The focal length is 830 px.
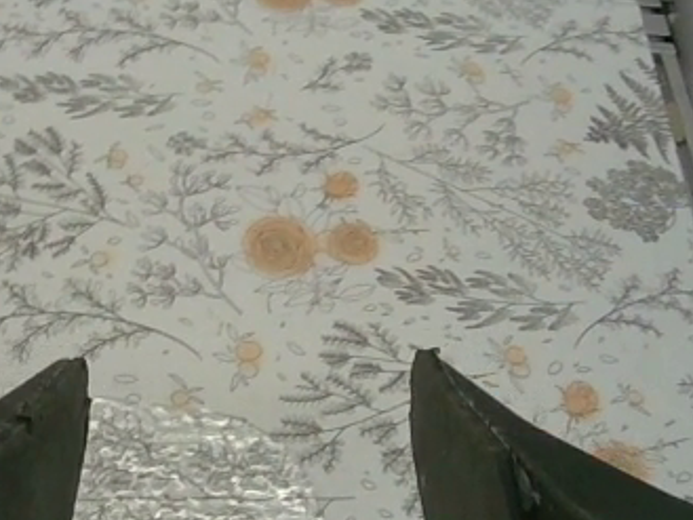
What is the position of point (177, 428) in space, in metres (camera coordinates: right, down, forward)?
(-0.080, 0.080, 0.387)

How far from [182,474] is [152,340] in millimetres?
71

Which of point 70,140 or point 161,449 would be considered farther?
point 70,140

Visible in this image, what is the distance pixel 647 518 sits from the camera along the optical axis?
0.267 ft

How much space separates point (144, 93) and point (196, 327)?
0.161m

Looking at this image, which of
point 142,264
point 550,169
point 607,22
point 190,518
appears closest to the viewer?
point 190,518

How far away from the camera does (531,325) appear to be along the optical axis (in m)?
0.453

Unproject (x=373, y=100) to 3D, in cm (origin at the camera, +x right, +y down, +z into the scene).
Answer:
(1.6, -9.9, 51.8)

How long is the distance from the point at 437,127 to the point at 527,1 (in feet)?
0.470

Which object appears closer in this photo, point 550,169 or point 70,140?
point 70,140

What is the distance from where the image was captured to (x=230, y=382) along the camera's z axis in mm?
405

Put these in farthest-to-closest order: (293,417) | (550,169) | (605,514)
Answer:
(550,169) > (293,417) > (605,514)

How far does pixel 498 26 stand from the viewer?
1.878 ft

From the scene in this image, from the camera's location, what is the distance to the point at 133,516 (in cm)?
36.2

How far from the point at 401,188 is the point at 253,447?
0.586ft

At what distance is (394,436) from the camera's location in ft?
1.331

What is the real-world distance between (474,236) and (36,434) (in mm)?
385

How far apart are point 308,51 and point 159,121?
0.365 ft

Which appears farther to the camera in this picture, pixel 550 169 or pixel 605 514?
pixel 550 169

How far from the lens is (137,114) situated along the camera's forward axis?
18.96 inches

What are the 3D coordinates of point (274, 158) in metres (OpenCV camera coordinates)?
(-0.042, -0.059, 0.482)

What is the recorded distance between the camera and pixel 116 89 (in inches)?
19.27

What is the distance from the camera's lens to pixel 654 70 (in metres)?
0.573
